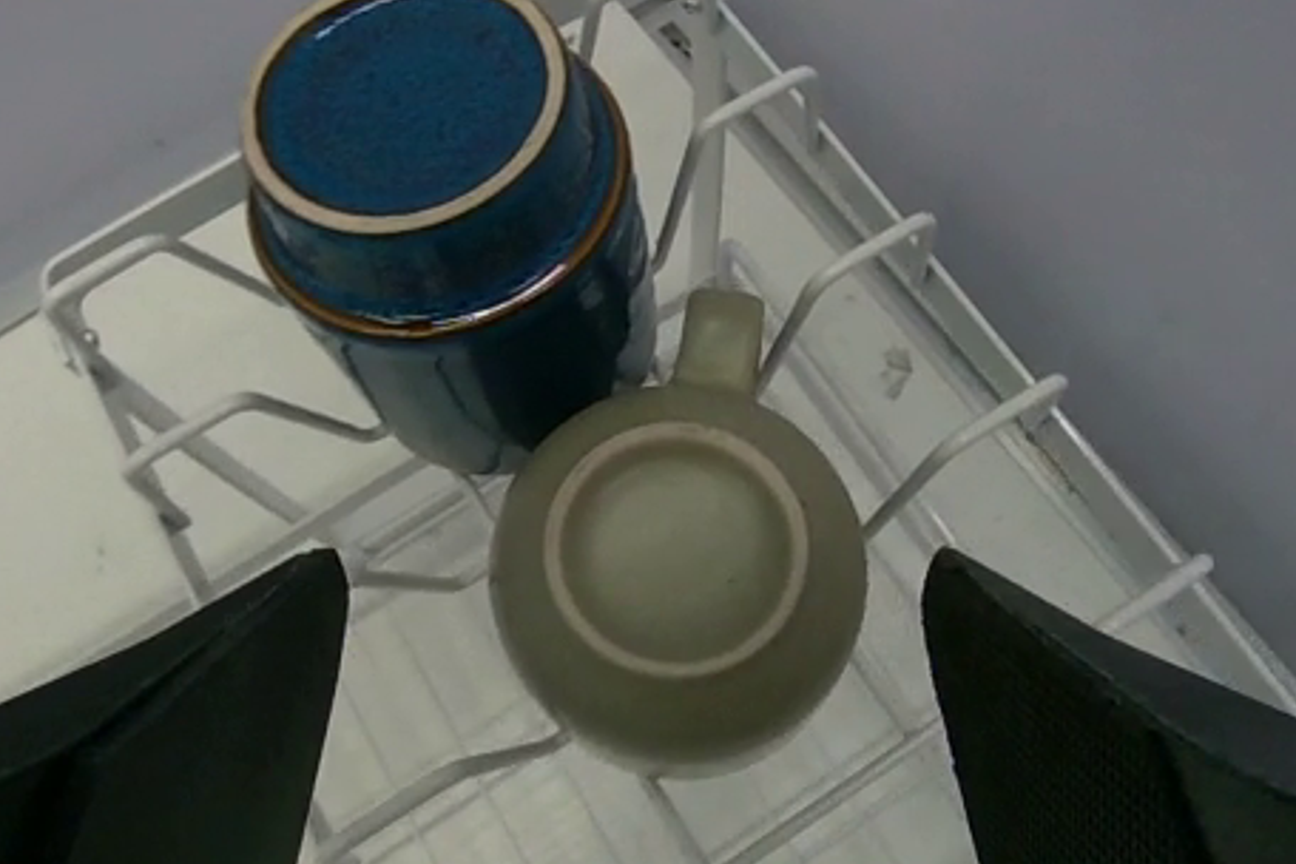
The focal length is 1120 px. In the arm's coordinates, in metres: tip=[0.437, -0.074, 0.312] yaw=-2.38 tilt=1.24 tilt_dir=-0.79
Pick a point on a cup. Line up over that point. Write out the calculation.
Cup: at (680, 544)
Spot straight below the gripper: (637, 586)
Gap right in the image ≈ 0.006 m
Gap up in the image ≈ 0.007 m
Image right, in the arm's axes = (cos(yaw), sin(yaw)) = (cos(-2.38), sin(-2.38)) = (-0.724, -0.690)
Image up, in the arm's axes = (-sin(yaw), cos(yaw)) = (0.690, -0.724)
Move = gap right × image right + gap up × image up = 0.006 × (-0.724, -0.690) + 0.007 × (0.690, -0.724) = (0.000, -0.009) m
Target = tip + move = (0.437, -0.074) + (0.000, -0.009) = (0.437, -0.083) m
Distance to move = √(0.000² + (-0.009)²) = 0.009 m
Lined up already (within 0.02 m)? 0.009 < 0.02, so yes
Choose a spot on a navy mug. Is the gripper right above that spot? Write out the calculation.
Navy mug: at (447, 223)
Spot straight below the gripper: (637, 586)
Gap right in the image ≈ -0.025 m
Gap up in the image ≈ 0.046 m
Image right, in the arm's axes = (cos(yaw), sin(yaw)) = (cos(-2.38), sin(-2.38)) = (-0.724, -0.690)
Image up, in the arm's axes = (-sin(yaw), cos(yaw)) = (0.690, -0.724)
Move = gap right × image right + gap up × image up = -0.025 × (-0.724, -0.690) + 0.046 × (0.690, -0.724) = (0.050, -0.016) m
Target = tip + move = (0.437, -0.074) + (0.050, -0.016) = (0.487, -0.090) m
Distance to move = √(0.050² + (-0.016)²) = 0.052 m
Lined up (within 0.02 m)? 0.052 ≥ 0.02, so no
